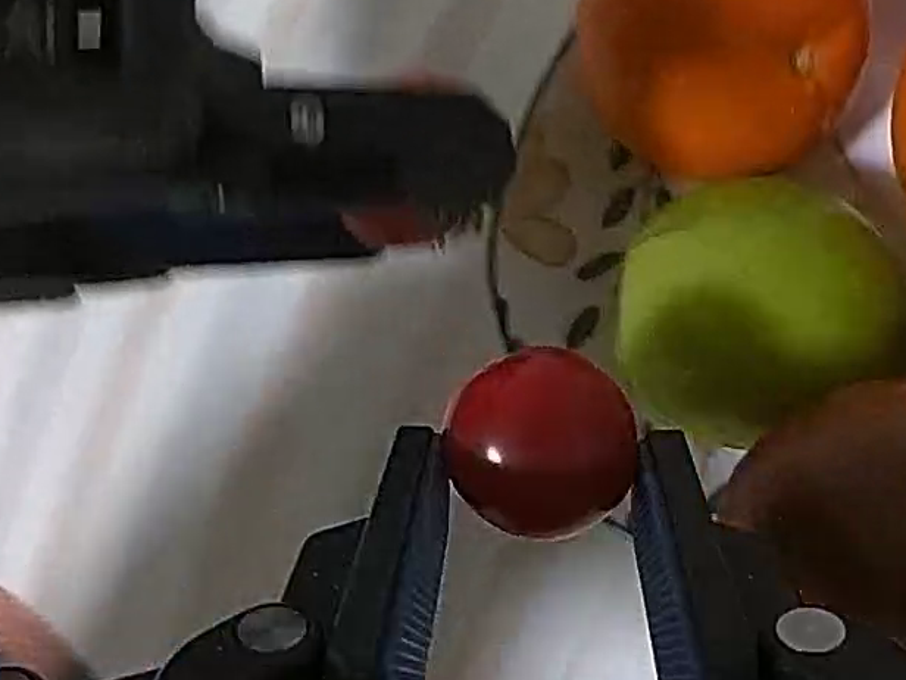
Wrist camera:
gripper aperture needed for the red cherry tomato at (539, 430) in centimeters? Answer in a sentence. I'd say 2.5 centimetres.
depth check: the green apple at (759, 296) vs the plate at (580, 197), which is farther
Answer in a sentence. The plate is farther.
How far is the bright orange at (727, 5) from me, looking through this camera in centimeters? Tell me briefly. 16.6 centimetres.
